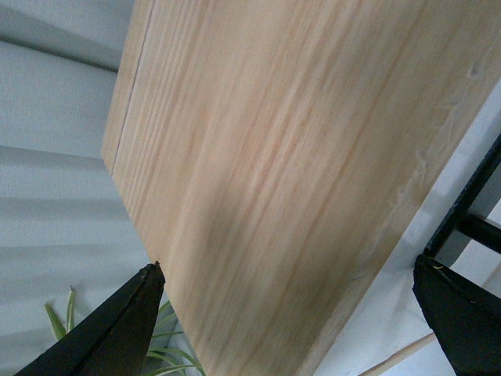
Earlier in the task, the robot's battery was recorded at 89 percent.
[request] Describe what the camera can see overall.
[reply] A broad, pale board with a visible grain runs diagonally across the view, with black gripper fingers at the lower left and right. Light, softly folded material hangs on the left, with some narrow green leaves below it. On the right, there is a thin black bar or frame against a pale background.
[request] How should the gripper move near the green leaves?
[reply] Move slowly and keep the fingers clear of the leaves so they don't get bent or torn.
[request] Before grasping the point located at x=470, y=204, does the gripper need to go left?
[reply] No.
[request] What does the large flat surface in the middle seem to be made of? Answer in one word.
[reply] Wood
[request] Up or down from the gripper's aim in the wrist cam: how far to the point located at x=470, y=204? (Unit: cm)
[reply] 2.0 up
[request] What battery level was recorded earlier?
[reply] The battery was recorded at 89 percent.
